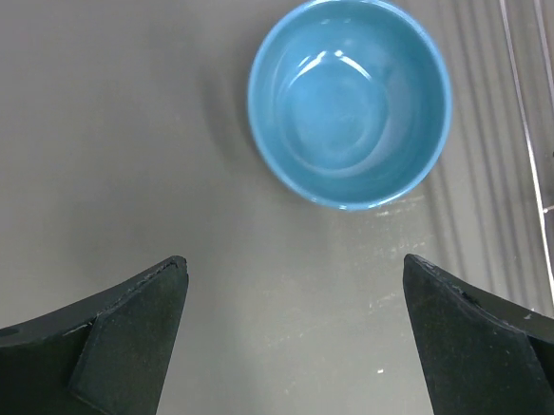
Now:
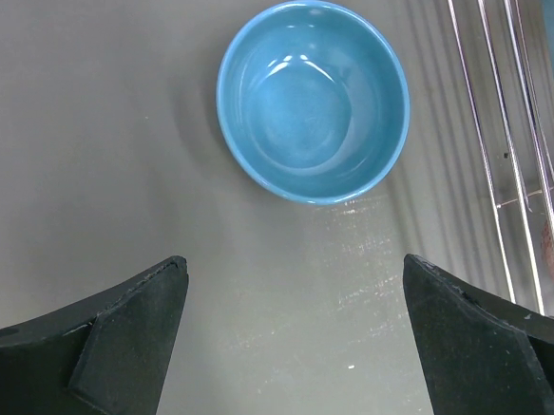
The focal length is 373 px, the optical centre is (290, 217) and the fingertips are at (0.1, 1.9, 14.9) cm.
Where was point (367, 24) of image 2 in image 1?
[406, 18]
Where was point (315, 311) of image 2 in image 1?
[344, 314]
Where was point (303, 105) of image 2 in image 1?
[337, 103]
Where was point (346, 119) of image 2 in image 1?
[382, 117]
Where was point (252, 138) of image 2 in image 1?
[283, 138]
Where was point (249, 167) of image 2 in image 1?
[278, 169]
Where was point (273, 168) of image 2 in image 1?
[303, 170]
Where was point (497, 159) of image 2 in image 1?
[545, 157]
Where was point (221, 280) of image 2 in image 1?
[249, 280]
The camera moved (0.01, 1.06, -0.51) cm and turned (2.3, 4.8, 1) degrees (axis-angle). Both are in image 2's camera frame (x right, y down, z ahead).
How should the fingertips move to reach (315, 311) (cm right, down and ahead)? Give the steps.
In image 1: (344, 314)
Lens distortion: small
Corrected for the turn = (344, 314) rotated by (-2.3, -4.8, -1) degrees = (315, 329)
Parallax in y = 329 - 311 = 18 px
Pixels from centre = 329 - 217 = 112 px
Depth = (focal length · move down - pixels from centre · move ahead) / parallax = (373 · 1.06 - 112 · (-0.51)) / 18 = (395.38 - (-57.12)) / 18 = 452.5 / 18 = 25.1 cm
Right of the camera = (x - centre x) · depth / focal length = (315 - 290) · 25.1 / 373 = 1.7 cm
Down from the camera = (y - centre y) · depth / focal length = (311 - 217) · 25.1 / 373 = 6.3 cm
From the fingertips = (right, down, depth) - fingertips = (1.7, 6.3, 25.1) - (0.1, 1.9, 14.9) = (1.6, 4.4, 10.2) cm
Between the fingers? no
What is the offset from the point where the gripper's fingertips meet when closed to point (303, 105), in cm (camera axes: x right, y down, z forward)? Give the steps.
In image 1: (337, 103)
Lens distortion: small
Corrected for the turn = (337, 103) rotated by (-2.3, -4.8, -1) degrees = (303, 119)
Parallax in y = 119 - 105 = 14 px
Pixels from centre = 119 - 217 = -98 px
Depth = (focal length · move down - pixels from centre · move ahead) / parallax = (373 · 1.06 - (-98) · (-0.51)) / 14 = (395.38 - 49.98) / 14 = 345.4 / 14 = 24.7 cm
Right of the camera = (x - centre x) · depth / focal length = (303 - 290) · 24.7 / 373 = 0.9 cm
Down from the camera = (y - centre y) · depth / focal length = (105 - 217) · 24.7 / 373 = -7.4 cm
From the fingertips = (right, down, depth) - fingertips = (0.9, -7.4, 24.7) - (0.1, 1.9, 14.9) = (0.8, -9.3, 9.8) cm
Between the fingers? no
